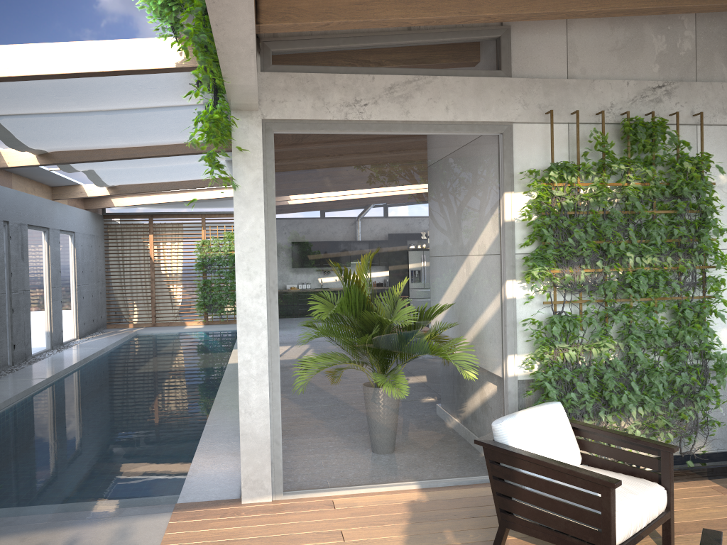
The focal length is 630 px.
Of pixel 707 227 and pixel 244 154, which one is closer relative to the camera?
pixel 244 154

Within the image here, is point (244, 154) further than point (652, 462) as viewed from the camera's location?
Yes

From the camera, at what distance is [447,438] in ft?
15.2

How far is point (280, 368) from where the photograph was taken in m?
4.43

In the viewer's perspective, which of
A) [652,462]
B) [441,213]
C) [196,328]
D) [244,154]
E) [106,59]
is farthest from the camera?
[196,328]

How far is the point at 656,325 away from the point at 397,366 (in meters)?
1.96

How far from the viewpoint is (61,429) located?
6.80 metres

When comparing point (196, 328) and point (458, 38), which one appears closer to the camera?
point (458, 38)

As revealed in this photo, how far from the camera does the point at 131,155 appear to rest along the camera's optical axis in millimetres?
9453

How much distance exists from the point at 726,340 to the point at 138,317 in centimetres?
1527

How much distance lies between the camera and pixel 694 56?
487cm

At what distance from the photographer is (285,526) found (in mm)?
3954

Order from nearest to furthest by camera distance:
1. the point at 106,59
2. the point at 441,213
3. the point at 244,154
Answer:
the point at 244,154
the point at 441,213
the point at 106,59

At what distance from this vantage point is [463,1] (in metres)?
4.03

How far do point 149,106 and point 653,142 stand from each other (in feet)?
18.5

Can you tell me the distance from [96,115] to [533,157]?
18.2 ft

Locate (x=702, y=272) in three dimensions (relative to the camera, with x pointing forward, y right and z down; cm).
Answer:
(475, 256, 0)

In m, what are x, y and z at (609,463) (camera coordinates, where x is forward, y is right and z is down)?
(3.76, 1.47, 1.14)

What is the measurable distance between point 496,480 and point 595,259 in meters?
1.95

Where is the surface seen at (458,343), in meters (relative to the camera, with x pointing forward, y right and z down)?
(4.63, 0.70, 0.52)

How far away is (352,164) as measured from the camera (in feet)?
14.7

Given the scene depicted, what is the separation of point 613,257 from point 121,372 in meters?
8.43

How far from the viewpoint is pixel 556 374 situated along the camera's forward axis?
4500 mm
